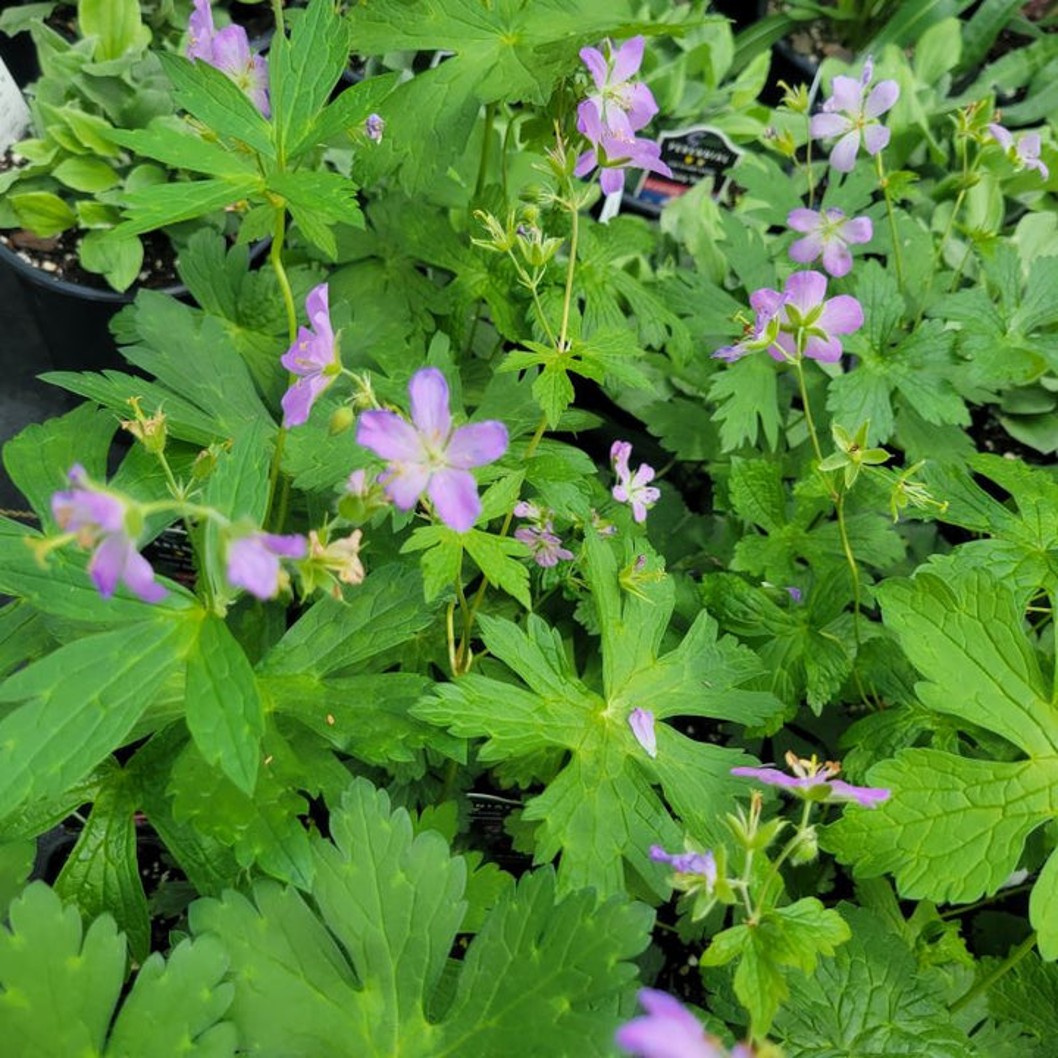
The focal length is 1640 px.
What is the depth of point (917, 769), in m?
0.41
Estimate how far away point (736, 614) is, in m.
0.48
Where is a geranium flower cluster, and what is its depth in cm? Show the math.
Location: (617, 116)
Edges: (607, 41), (619, 190)
Size in the image = √((619 − 607)² + (190 − 41)²) = 149 px
Actual size ≈ 3.9 cm
Distance = focal length × actual size / size in the image = 1640 × 3.9 / 149 = 42.9 cm
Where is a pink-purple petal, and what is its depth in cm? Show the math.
Location: (431, 404)
Edges: (425, 368), (435, 443)
Size in the image = √((435 − 425)² + (443 − 368)²) = 76 px
Actual size ≈ 1.6 cm
Distance = focal length × actual size / size in the image = 1640 × 1.6 / 76 = 34.5 cm
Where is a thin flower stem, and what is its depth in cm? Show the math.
Location: (529, 451)
Edges: (459, 672), (573, 204)
Size in the image = √((573 − 459)² + (672 − 204)²) = 482 px
Actual size ≈ 13.0 cm
Distance = focal length × actual size / size in the image = 1640 × 13.0 / 482 = 44.2 cm
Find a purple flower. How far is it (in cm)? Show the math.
Location: (432, 451)
Edges: (409, 382), (476, 519)
Size in the image = √((476 − 409)² + (519 − 382)²) = 153 px
Actual size ≈ 3.3 cm
Distance = focal length × actual size / size in the image = 1640 × 3.3 / 153 = 35.4 cm
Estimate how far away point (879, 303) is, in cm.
52.6
